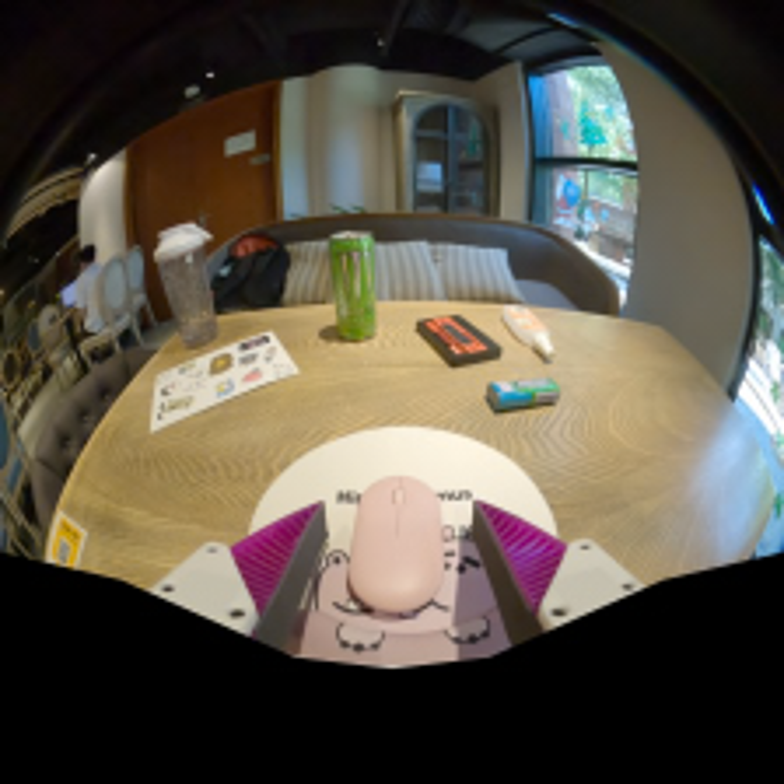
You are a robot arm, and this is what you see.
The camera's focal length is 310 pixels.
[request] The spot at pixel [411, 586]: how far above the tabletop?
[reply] 2.8cm
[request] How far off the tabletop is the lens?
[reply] 20.6cm
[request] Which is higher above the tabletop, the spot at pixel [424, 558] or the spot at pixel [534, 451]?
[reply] The spot at pixel [424, 558]
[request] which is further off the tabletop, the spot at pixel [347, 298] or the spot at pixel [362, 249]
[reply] The spot at pixel [362, 249]
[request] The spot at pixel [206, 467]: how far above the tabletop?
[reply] 0.0cm
